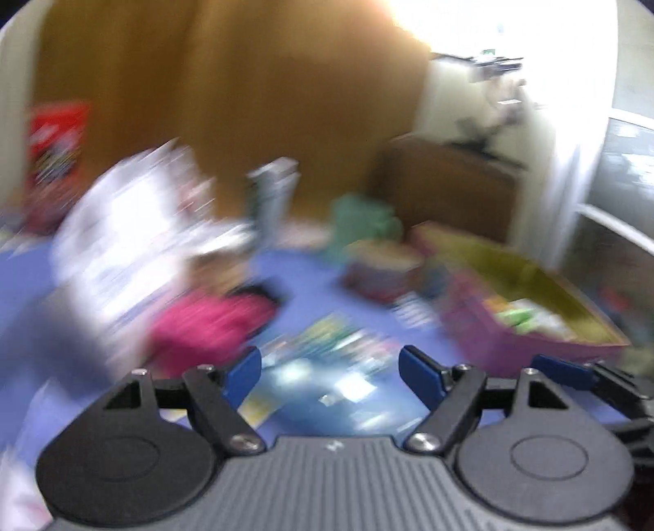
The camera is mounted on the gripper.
Give me the direct distance from the blue-covered desk @ 311,278 to the teal cup @ 360,221.
Answer: 11.9 cm
Give me the direct distance from the green cloth @ 516,317 to pixel 345,451.
Answer: 35.0 cm
Give me the direct distance from pixel 191,78 to the crumpled pink cloth @ 209,323.
Answer: 41.4 cm
Give me the direct distance from pixel 76,299 to the round tub @ 382,268.
Answer: 31.1 cm
